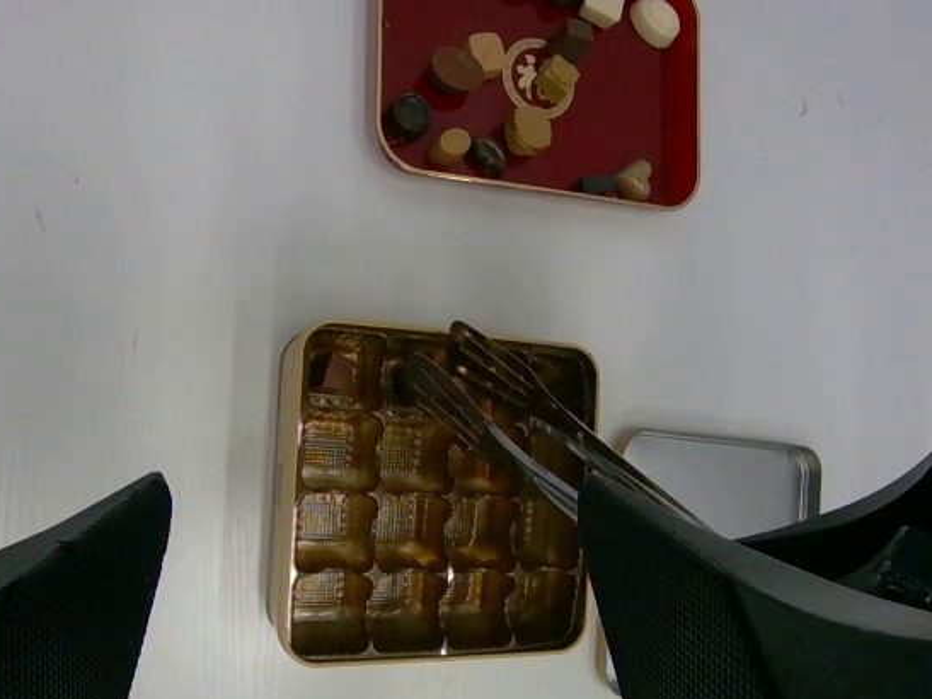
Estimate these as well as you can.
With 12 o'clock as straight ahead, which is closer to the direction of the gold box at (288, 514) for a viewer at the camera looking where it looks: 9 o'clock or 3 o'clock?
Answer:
9 o'clock
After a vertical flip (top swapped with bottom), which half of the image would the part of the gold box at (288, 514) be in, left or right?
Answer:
left
